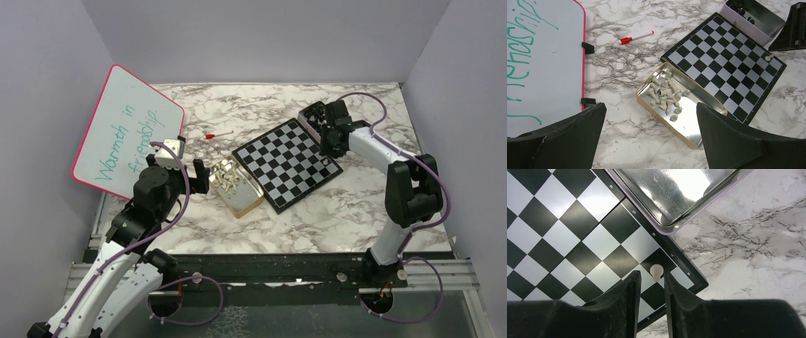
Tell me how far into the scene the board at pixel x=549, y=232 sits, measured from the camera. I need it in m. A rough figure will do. Around 0.17 meters
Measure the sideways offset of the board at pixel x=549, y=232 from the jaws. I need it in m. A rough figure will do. Left 0.12 meters
